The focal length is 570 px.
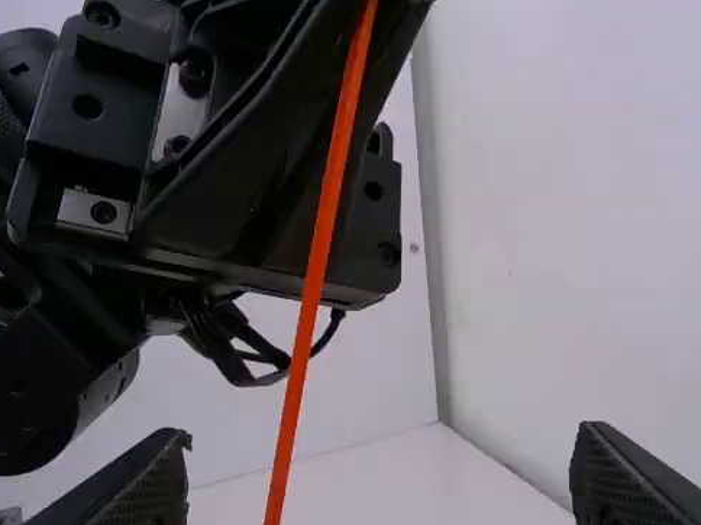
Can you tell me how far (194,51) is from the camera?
13.8 cm

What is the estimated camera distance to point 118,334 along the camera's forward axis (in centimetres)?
23.3

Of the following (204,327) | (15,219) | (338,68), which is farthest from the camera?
(204,327)

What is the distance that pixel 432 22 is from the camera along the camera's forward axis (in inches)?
33.88

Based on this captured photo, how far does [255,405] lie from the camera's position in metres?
0.839

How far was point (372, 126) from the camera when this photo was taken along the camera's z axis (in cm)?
11.5

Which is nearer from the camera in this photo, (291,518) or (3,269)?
(3,269)

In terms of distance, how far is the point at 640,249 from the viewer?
0.567 metres

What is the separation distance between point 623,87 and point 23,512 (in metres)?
0.874

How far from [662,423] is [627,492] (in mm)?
586

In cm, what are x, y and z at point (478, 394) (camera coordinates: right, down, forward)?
(19.9, 20.4, 87.6)

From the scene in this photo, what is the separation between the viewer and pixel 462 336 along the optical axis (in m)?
0.896

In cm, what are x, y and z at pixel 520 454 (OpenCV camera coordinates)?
(23.9, 27.0, 79.1)

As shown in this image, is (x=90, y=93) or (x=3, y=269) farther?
(x=3, y=269)

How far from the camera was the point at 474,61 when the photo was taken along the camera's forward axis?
2.553ft

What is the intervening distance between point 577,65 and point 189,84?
1.909ft

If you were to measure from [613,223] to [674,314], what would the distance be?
0.114m

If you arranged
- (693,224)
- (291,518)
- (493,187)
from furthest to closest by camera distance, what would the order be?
(493,187)
(291,518)
(693,224)

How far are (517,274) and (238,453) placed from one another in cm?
47.3

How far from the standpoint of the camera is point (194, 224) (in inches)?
5.03

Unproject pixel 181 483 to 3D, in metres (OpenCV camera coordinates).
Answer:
(-0.028, 0.037, 0.098)

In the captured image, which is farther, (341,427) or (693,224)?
(341,427)

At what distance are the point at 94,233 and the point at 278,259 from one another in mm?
46
